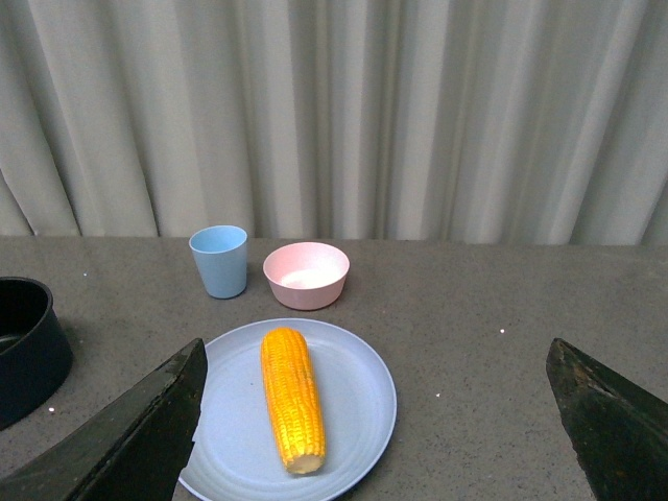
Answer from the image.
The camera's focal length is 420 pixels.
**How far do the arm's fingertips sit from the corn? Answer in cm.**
30.4 centimeters

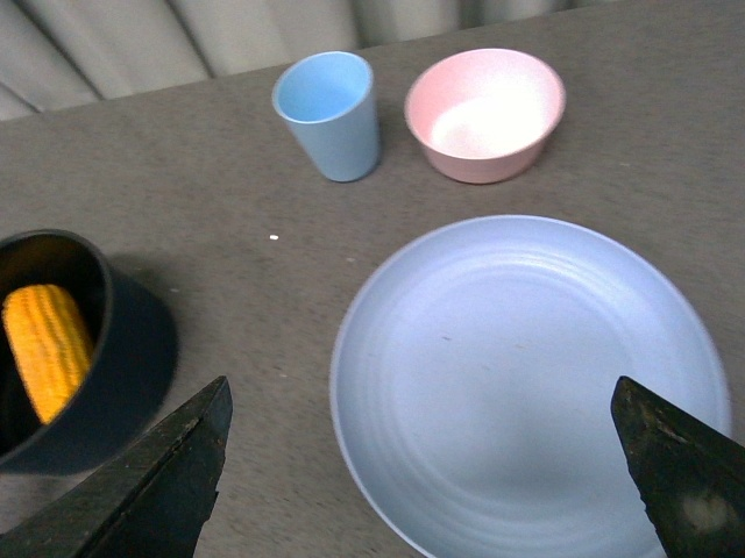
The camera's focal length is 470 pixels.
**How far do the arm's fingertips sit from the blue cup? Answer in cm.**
33.8 centimeters

